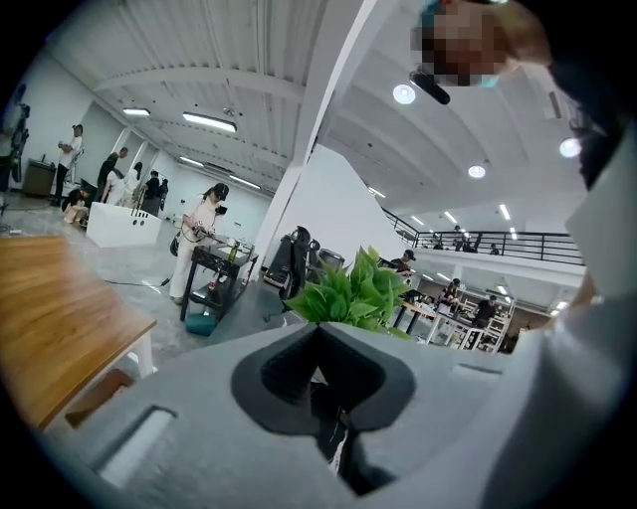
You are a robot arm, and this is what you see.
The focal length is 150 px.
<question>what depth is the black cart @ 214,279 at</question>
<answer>156cm</answer>
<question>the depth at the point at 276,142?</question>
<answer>251cm</answer>
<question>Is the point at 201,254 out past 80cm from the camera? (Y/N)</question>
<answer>Y</answer>
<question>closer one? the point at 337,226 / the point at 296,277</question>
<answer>the point at 296,277</answer>
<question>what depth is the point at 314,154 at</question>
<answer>352cm</answer>
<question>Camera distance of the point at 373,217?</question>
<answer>408cm</answer>
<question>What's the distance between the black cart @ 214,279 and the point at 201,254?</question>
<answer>46cm</answer>
